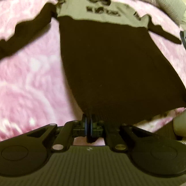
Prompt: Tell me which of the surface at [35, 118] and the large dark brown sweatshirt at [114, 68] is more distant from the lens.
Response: My answer is the large dark brown sweatshirt at [114, 68].

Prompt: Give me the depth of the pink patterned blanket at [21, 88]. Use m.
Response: Maybe 0.213 m.

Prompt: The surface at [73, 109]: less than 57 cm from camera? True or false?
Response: True.

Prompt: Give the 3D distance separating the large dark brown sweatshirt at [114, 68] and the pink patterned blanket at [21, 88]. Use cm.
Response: Estimated: 23.2 cm.

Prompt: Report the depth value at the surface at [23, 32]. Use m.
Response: The surface at [23, 32] sits about 0.240 m away.

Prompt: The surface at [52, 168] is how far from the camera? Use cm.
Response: The surface at [52, 168] sits about 4.4 cm away.

